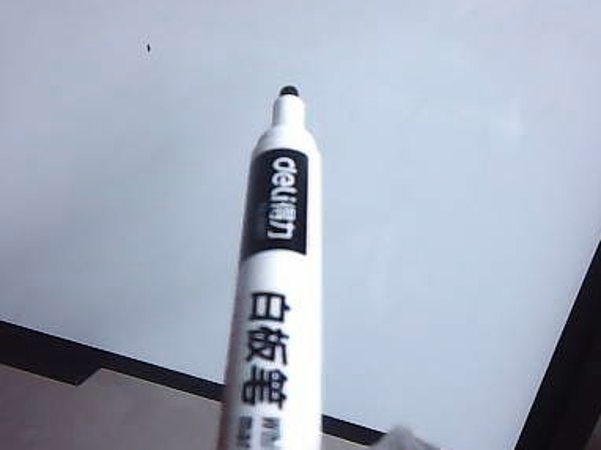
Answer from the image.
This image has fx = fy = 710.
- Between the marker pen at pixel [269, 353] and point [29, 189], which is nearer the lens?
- The marker pen at pixel [269, 353].
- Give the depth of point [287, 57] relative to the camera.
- ~41cm.
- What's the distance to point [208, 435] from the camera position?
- ~144cm.
